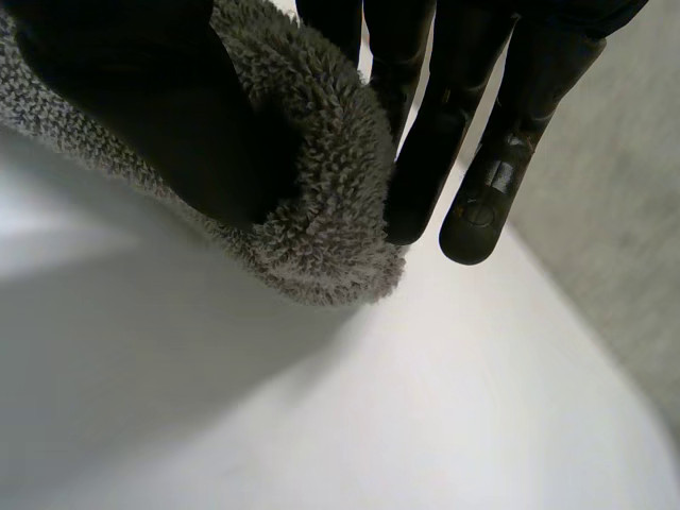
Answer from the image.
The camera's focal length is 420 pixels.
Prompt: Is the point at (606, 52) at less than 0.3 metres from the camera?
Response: no

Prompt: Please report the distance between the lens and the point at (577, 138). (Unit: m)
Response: ~0.540 metres

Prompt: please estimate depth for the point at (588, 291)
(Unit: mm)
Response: ~573 millimetres

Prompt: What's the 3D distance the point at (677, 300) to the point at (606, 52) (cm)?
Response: ~32.1 centimetres

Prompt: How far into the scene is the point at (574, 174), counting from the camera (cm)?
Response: ~55.1 centimetres

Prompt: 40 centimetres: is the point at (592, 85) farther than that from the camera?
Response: yes

